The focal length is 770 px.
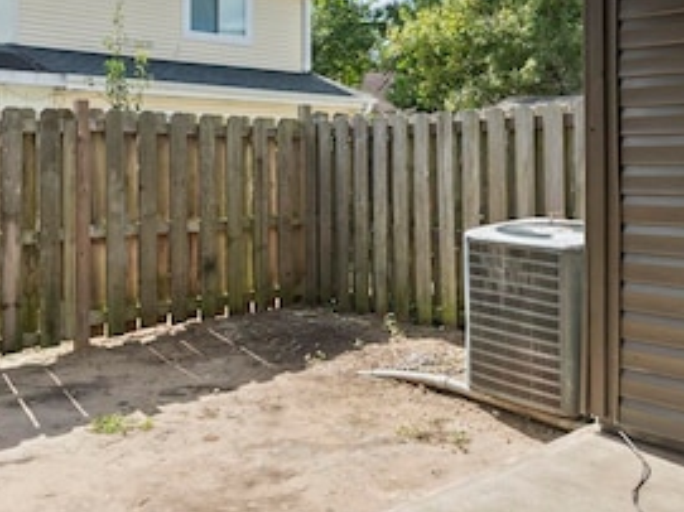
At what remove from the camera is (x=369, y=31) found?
22846 millimetres

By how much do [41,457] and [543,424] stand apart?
2276 millimetres

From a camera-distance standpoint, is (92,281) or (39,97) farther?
(39,97)

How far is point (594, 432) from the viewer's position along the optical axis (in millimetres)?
3359

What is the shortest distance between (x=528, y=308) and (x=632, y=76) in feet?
3.92

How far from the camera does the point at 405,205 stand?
5.76 meters

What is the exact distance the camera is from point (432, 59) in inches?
643

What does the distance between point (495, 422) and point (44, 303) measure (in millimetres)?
3015

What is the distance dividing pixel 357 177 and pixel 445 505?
3.76 m

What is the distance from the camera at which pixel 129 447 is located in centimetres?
356

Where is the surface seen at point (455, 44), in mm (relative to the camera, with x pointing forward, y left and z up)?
(15728, -2389, 4473)

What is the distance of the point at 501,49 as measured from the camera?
15.5m

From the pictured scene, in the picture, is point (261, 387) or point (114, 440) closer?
point (114, 440)

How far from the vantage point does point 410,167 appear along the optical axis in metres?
5.73

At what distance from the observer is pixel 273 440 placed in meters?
3.67

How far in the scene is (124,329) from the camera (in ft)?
18.0

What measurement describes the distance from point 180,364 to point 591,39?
313 cm

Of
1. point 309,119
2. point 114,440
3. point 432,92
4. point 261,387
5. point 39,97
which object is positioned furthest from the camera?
point 432,92

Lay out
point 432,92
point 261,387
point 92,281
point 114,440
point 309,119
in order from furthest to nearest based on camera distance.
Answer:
point 432,92 > point 309,119 > point 92,281 > point 261,387 > point 114,440

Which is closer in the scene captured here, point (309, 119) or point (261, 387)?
point (261, 387)

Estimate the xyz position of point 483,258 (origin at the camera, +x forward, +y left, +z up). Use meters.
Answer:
(3.96, -0.72, 0.00)

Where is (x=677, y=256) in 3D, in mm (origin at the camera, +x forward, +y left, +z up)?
(3059, -1330, 10)

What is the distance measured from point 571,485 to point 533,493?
16 centimetres
